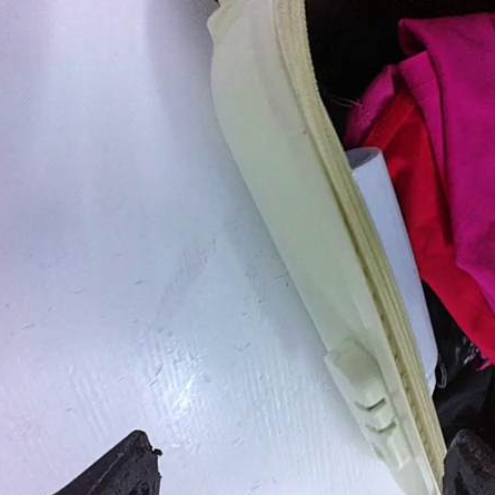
My fingers vs the red garment at (399, 134): how far apart, left to right? Reply in plain English. In the left-right direction, the red garment at (399, 134) is displaced from the claw by 4.3 cm right.
find the forward offset of the red garment at (399, 134) from the fingertips along the gripper's axis
Reply in plain English. In the gripper's forward direction, the gap from the tips to the red garment at (399, 134) measures 10.7 cm.
Would the jaws have to travel up or down in the wrist-cam image to be aimed directly at the red garment at (399, 134)? Reply in plain English. From the wrist cam's viewpoint, getting the tool on the red garment at (399, 134) means going up.
You're looking through the wrist camera. How would you move to aim straight at the pink cloth at (454, 75)? Reply in plain English. The gripper is lined up with the pink cloth at (454, 75) once it moves 7.5 cm right and 10.1 cm up.
Give me the depth of the pink cloth at (454, 75). Reply in plain English. Measured from the camera, the pink cloth at (454, 75) is 16.3 cm away.
